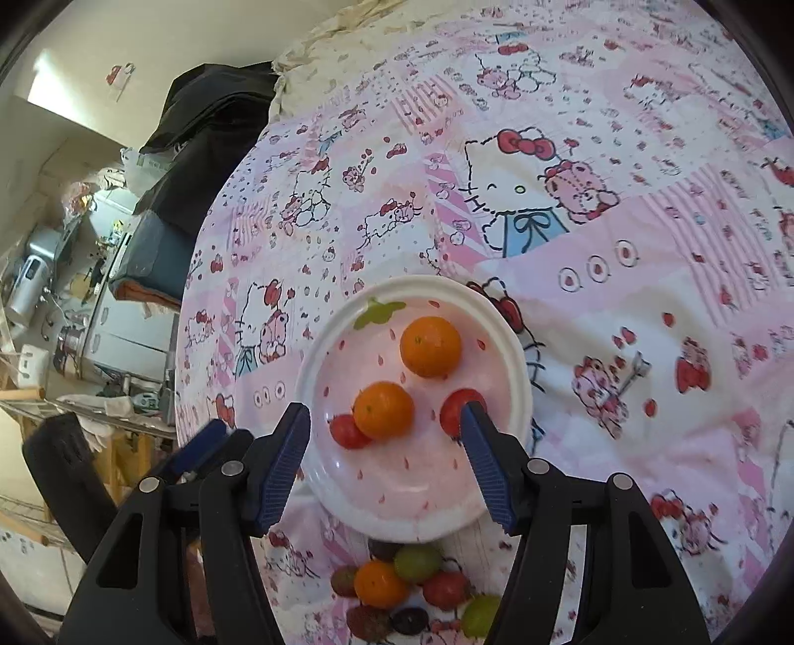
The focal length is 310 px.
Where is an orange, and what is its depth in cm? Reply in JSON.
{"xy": [431, 339], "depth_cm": 20.2}
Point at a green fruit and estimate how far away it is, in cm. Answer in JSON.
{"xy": [417, 563], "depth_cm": 16.1}
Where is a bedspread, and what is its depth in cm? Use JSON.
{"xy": [591, 164], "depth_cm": 16.7}
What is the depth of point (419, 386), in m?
0.232
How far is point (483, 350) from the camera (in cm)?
20.4
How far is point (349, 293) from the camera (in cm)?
28.1
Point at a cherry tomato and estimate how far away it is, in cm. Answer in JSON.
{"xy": [450, 411], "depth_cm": 18.9}
